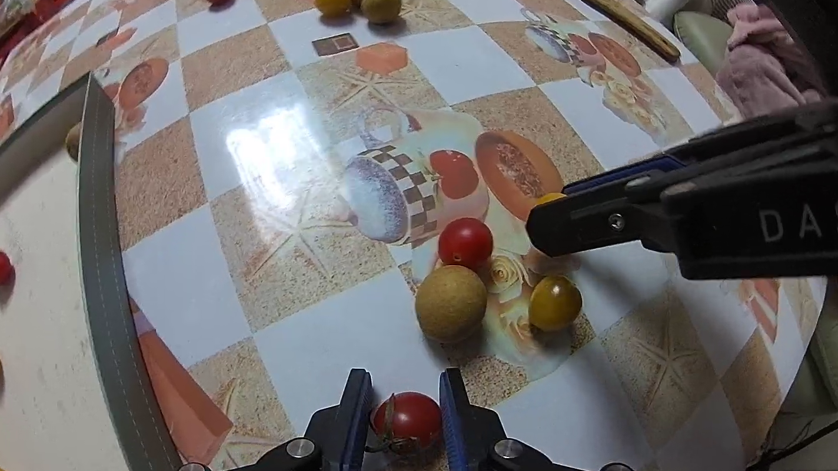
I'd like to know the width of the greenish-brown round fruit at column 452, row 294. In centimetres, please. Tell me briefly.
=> roughly 2.4 centimetres
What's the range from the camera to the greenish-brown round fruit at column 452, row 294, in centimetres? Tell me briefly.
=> I'd estimate 11.9 centimetres.
